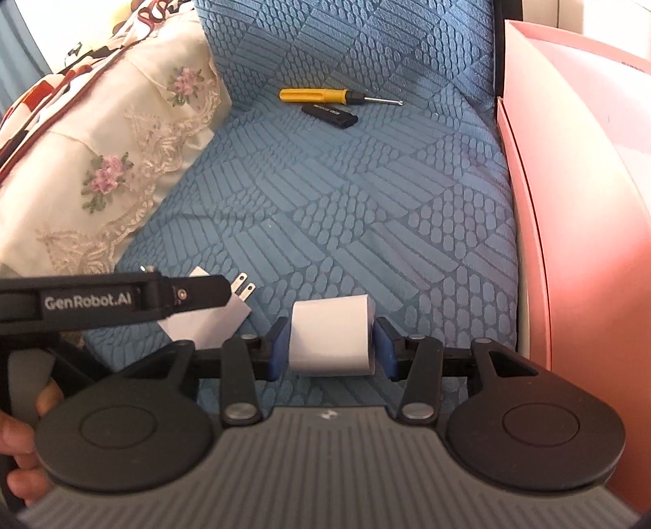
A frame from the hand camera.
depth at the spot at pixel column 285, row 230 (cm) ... 24.5
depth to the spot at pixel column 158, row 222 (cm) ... 28.2
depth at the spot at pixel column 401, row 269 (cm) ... 20.2
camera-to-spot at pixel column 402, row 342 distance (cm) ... 9.8
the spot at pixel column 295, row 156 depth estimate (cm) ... 29.5
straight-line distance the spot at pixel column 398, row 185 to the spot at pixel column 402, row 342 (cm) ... 18.0
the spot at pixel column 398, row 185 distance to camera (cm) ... 25.0
